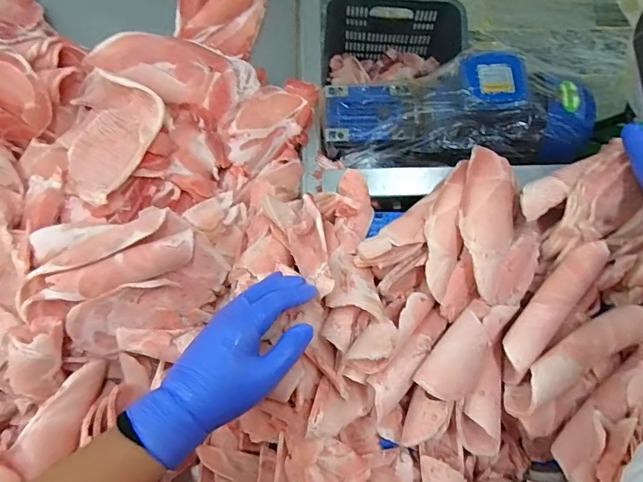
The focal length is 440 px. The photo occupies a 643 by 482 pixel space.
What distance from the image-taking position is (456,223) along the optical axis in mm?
508

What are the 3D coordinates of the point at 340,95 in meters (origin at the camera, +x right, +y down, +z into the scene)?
(0.027, -0.203, 0.614)

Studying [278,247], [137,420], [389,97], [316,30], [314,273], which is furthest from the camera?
[316,30]

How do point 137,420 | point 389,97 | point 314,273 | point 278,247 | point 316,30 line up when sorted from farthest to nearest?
point 316,30 → point 389,97 → point 278,247 → point 314,273 → point 137,420

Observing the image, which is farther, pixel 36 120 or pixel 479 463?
pixel 36 120

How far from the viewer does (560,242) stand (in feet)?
1.651

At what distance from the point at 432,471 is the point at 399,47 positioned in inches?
44.36

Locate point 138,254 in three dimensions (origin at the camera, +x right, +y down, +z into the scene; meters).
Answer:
(-0.206, 0.015, 0.512)

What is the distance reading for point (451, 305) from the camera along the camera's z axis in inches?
19.76

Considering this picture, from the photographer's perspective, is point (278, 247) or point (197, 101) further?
point (197, 101)

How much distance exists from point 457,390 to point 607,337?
0.570 ft

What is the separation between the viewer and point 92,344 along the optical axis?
52.1 centimetres

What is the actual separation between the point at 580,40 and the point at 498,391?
1.781 m

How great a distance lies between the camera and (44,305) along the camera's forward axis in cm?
51.1

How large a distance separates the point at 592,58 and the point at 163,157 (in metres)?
1.777

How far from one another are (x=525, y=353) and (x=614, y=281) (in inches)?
5.74

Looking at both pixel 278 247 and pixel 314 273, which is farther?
pixel 278 247

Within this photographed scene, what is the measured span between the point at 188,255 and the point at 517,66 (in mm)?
460

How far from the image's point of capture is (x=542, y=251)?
0.517 meters

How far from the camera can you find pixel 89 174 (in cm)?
55.7

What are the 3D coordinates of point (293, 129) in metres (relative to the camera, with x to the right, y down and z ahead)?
(-0.039, -0.160, 0.636)

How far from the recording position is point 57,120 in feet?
2.165

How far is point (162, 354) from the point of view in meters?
0.494
